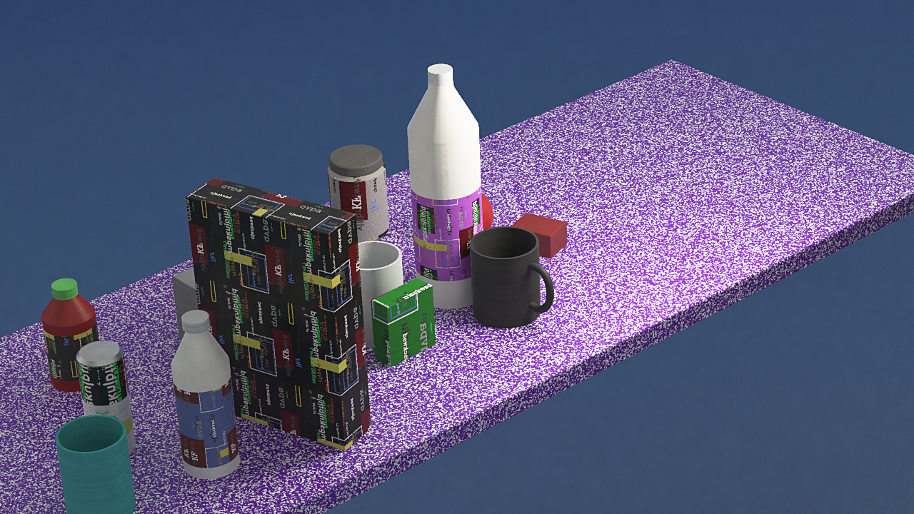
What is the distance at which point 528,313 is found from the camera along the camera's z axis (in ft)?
9.268

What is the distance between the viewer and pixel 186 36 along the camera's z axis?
5469 millimetres

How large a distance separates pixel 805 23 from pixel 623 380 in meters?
1.650

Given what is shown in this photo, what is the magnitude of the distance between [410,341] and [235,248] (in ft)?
1.006

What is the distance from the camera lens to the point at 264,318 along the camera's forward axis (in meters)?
2.575

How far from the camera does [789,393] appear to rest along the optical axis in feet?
13.002

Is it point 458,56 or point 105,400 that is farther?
point 458,56

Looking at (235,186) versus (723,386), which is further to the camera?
(723,386)

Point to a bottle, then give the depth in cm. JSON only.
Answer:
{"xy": [444, 189], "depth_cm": 279.2}

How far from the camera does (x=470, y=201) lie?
2814 millimetres

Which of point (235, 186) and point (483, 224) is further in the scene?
point (483, 224)

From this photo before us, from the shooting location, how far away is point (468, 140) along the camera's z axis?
2775 mm

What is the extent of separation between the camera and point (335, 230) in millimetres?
2477

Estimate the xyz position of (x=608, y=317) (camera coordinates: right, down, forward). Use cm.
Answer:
(18.8, 7.5, 283.9)

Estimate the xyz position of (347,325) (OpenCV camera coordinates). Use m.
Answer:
(-0.122, 0.077, 2.542)

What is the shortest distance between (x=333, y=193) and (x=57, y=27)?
271.2cm

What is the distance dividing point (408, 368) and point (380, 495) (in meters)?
1.028

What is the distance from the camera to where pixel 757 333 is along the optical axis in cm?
414.5
